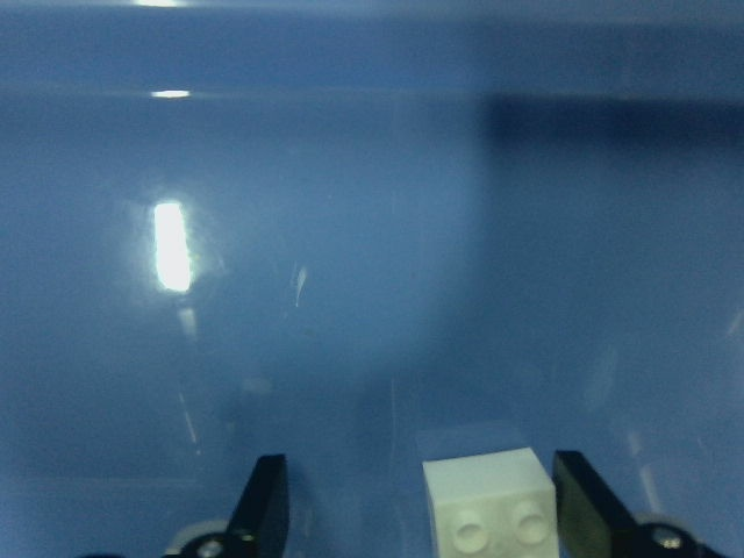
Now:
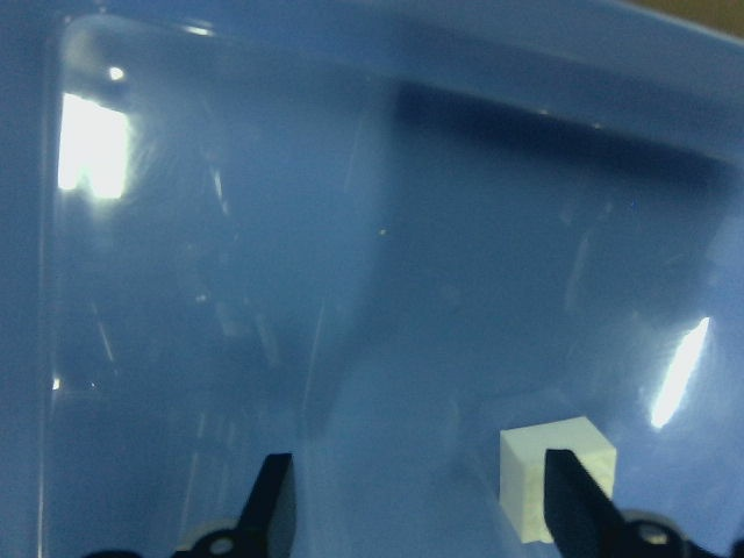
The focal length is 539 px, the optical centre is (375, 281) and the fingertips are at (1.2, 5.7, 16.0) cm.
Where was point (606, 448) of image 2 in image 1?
[541, 485]
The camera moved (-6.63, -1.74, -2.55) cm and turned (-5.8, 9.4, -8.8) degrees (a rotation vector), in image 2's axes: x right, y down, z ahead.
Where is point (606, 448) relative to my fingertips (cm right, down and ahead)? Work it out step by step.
In image 1: (541, 485)
Lens distortion: small
With the camera's turn undone = (541, 485) rotated by (5.8, -9.4, 8.8) degrees = (418, 434)
Parallax in x = 418 - 606 = -188 px
Pixels from centre = 418 - 375 = 43 px
Depth = (focal length * move right - pixels from centre * move ahead) / parallax = (539 * (-6.63) - 43 * (-2.55)) / (-188) = (-3573.57 - (-109.65)) / (-188) = -3463.92 / (-188) = 18.4 cm
Right of the camera = (x - centre x) * depth / focal length = (606 - 375) * 18.4 / 539 = 7.9 cm
Down from the camera = (y - centre y) * depth / focal length = (448 - 281) * 18.4 / 539 = 5.7 cm
From the fingertips = (right, down, depth) - fingertips = (7.9, 5.7, 18.4) - (1.2, 5.7, 16.0) = (6.7, 0.0, 2.4) cm
Would the fingertips close on that exact spot? no
